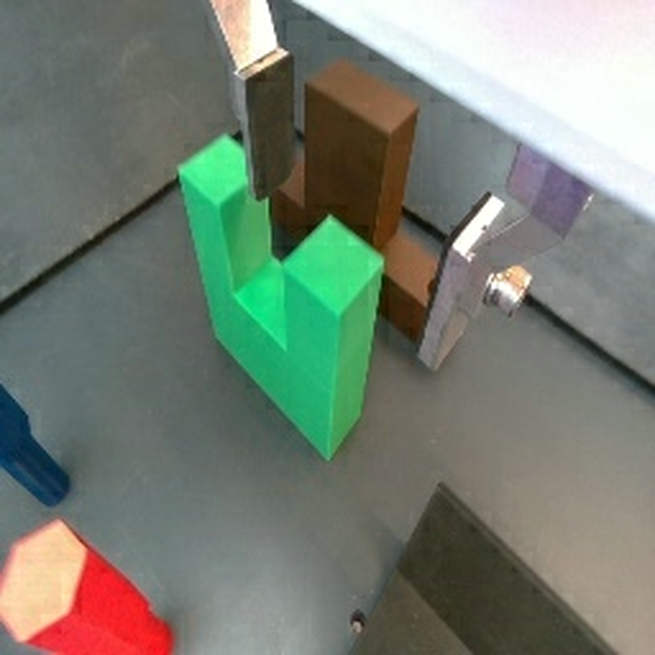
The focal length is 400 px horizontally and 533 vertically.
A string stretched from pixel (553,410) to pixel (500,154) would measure 13.9 centimeters.
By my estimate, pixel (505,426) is 24.2 centimeters from the camera.
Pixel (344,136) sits 22.8 centimeters from the camera.
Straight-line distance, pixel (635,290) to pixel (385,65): 21.7 centimeters.
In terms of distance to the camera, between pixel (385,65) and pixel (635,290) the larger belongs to pixel (385,65).
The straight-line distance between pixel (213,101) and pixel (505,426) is 30.8 centimeters.
